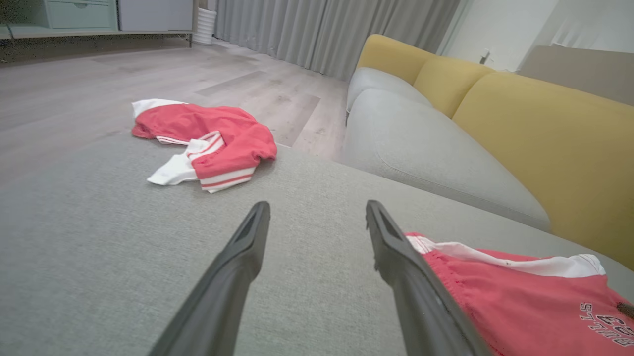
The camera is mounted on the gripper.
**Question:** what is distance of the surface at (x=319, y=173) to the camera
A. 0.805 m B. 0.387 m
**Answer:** B

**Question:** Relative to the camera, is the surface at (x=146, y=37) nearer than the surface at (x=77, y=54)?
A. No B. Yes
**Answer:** A

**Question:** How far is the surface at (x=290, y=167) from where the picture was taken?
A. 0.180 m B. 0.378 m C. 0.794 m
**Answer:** B

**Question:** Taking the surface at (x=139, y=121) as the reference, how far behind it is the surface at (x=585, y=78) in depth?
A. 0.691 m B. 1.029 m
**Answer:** A

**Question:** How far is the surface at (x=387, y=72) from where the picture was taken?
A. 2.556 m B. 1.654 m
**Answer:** A

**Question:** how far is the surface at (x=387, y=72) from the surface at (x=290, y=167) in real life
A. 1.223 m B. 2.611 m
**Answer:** B

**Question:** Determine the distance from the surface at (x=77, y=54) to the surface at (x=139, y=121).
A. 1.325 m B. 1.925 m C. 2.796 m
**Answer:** B

